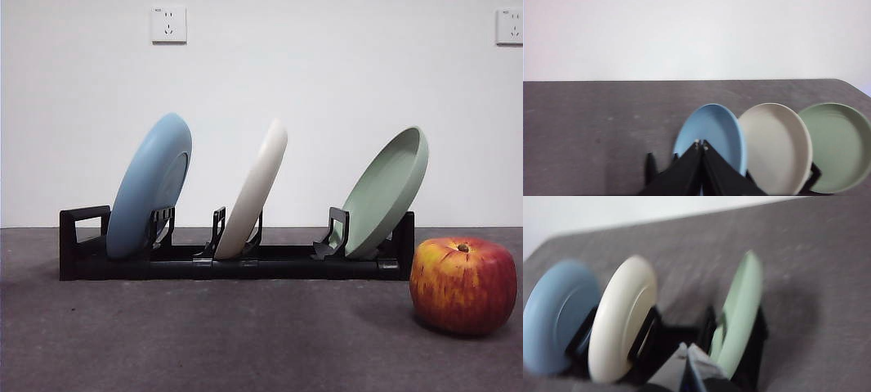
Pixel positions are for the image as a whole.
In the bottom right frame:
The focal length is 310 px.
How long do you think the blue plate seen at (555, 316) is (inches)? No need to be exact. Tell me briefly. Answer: Best guess, 7 inches.
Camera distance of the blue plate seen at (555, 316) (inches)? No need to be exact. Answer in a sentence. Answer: Its depth is about 18 inches.
